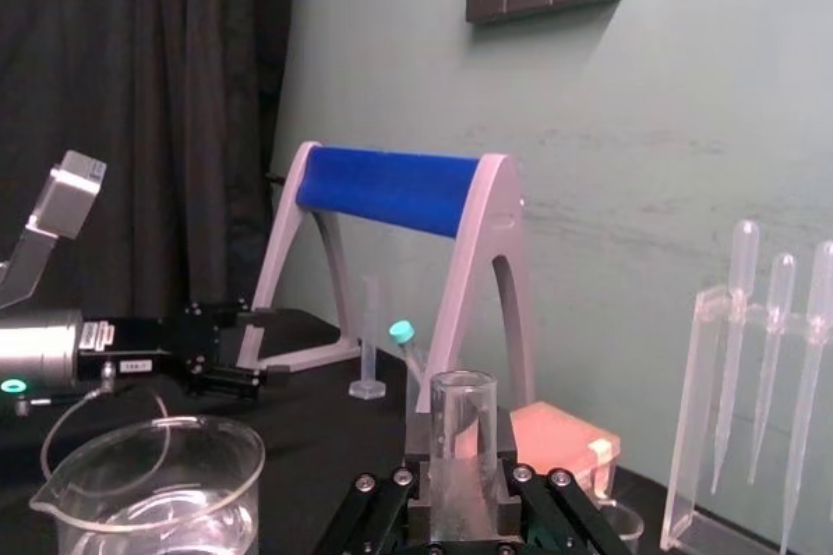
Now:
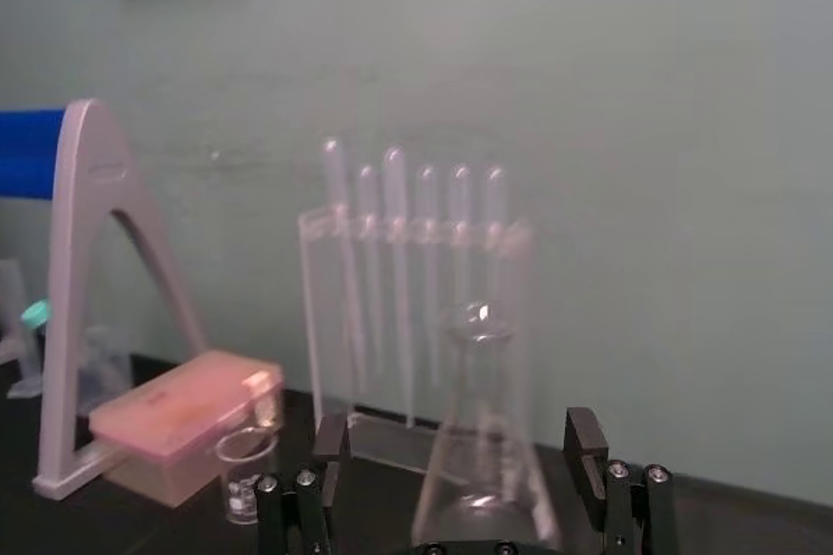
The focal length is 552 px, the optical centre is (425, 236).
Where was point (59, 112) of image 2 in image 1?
[471, 161]
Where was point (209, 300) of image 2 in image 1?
[486, 339]
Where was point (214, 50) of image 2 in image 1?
[541, 107]
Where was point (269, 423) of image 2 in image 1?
[603, 495]
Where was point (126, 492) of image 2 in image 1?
hidden
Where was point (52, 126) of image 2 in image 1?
[463, 173]
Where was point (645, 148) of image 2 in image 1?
out of view
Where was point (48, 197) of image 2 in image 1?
[447, 234]
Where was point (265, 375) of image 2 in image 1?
[608, 445]
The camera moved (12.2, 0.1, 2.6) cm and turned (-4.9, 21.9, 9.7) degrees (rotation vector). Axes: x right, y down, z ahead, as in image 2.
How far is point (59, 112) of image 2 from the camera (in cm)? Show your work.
Match in image 1: (471, 161)
Lens distortion: small
Without the rotation = (471, 161) rotated by (4.9, -21.9, -9.7) degrees = (236, 119)
Disparity in x = 236 - 59 = 177 px
Pixels from centre = 236 - 425 = -189 px
Depth = (focal length · move right - pixels from centre · move ahead) / disparity = (552 · 12.2 - (-189) · 2.6) / 177 = (6734.4 - (-491.4)) / 177 = 7225.8 / 177 = 40.8 cm
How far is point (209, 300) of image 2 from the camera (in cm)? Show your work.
Match in image 1: (486, 339)
Lens distortion: small
Without the rotation = (486, 339) rotated by (4.9, -21.9, -9.7) degrees = (285, 299)
Disparity in x = 285 - 209 = 76 px
Pixels from centre = 285 - 425 = -140 px
Depth = (focal length · move right - pixels from centre · move ahead) / disparity = (552 · 12.2 - (-140) · 2.6) / 76 = (6734.4 - (-364)) / 76 = 7098.4 / 76 = 93.4 cm
